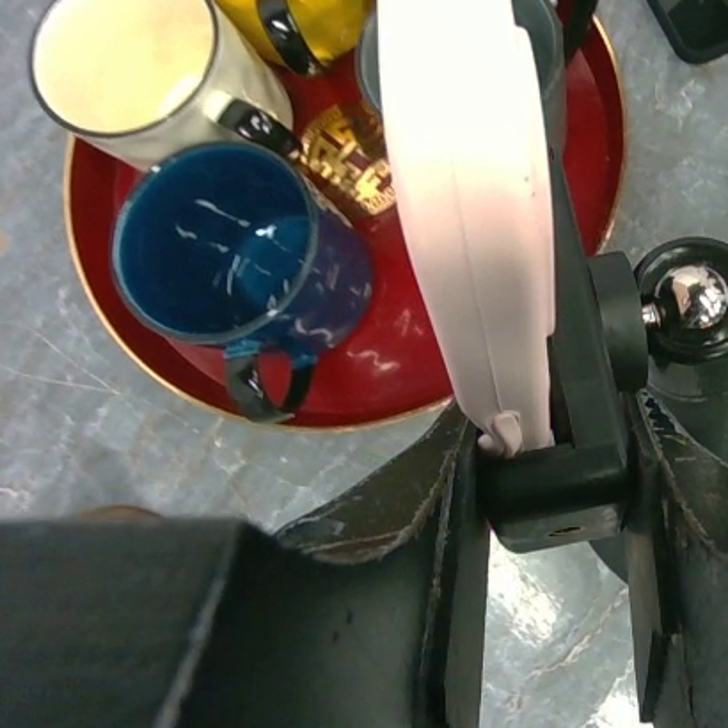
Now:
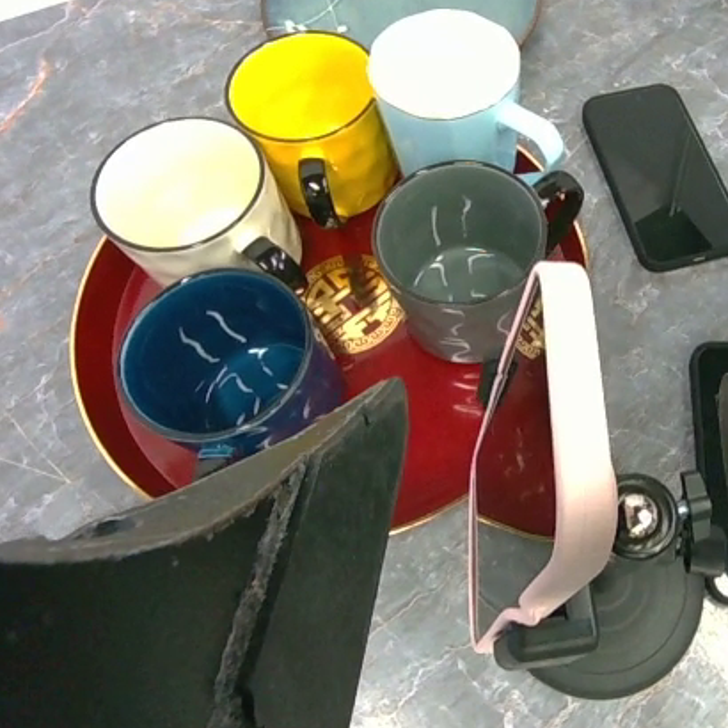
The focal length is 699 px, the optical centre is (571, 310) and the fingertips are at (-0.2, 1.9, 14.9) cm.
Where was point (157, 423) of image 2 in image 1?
[170, 328]
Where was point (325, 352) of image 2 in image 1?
[337, 220]
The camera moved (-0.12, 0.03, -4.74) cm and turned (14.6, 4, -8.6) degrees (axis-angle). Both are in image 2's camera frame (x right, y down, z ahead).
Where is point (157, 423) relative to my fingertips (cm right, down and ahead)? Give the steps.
In image 1: (170, 328)
Lens distortion: small
Without the rotation = (170, 328) rotated by (-14.6, -4, 8.6) degrees = (77, 446)
Shift in x = 77 - 157 = -80 px
Pixels from centre = 77 - 571 = -494 px
Depth = (focal length * move right - pixels from centre * move ahead) / shift = (699 * (-0.12) - (-494) * (-4.74)) / (-80) = (-83.88 - 2341.56) / (-80) = -2425.44 / (-80) = 30.3 cm
Right of the camera ≈ -18.2 cm
Down from the camera ≈ 5.0 cm
From the fingertips = (right, down, depth) - fingertips = (-18.2, 5.0, 30.3) - (-0.2, 1.9, 14.9) = (-18.0, 3.1, 15.4) cm
Between the fingers? no
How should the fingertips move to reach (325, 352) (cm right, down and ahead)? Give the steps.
In image 1: (337, 220)
Lens distortion: small
Without the rotation = (337, 220) rotated by (-14.6, -4, 8.6) degrees = (286, 360)
Shift in x = 286 - 325 = -39 px
Pixels from centre = 286 - 571 = -285 px
Depth = (focal length * move right - pixels from centre * move ahead) / shift = (699 * (-0.12) - (-285) * (-4.74)) / (-39) = (-83.88 - 1350.9) / (-39) = -1434.78 / (-39) = 36.8 cm
Right of the camera = (x - centre x) * depth / focal length = (325 - 571) * 36.8 / 699 = -13.0 cm
Down from the camera = (y - centre y) * depth / focal length = (352 - 310) * 36.8 / 699 = 2.2 cm
From the fingertips = (right, down, depth) - fingertips = (-13.0, 2.2, 36.8) - (-0.2, 1.9, 14.9) = (-12.8, 0.3, 21.9) cm
Between the fingers? no
